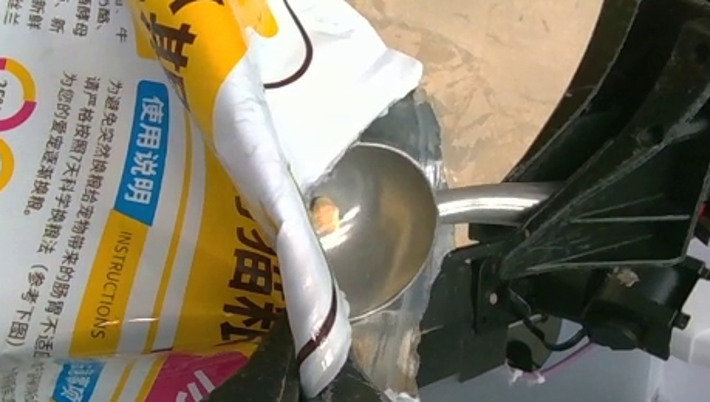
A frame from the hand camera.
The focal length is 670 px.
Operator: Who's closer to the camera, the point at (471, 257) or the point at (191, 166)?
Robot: The point at (191, 166).
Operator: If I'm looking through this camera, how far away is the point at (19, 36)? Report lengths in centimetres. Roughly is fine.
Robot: Roughly 16 centimetres.
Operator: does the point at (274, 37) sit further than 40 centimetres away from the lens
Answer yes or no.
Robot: No.
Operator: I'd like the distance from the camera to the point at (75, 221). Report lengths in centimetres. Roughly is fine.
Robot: Roughly 16 centimetres.
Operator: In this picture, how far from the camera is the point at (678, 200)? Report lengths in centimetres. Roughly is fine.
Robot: Roughly 27 centimetres.
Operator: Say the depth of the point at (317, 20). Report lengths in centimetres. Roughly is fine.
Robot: Roughly 18 centimetres.
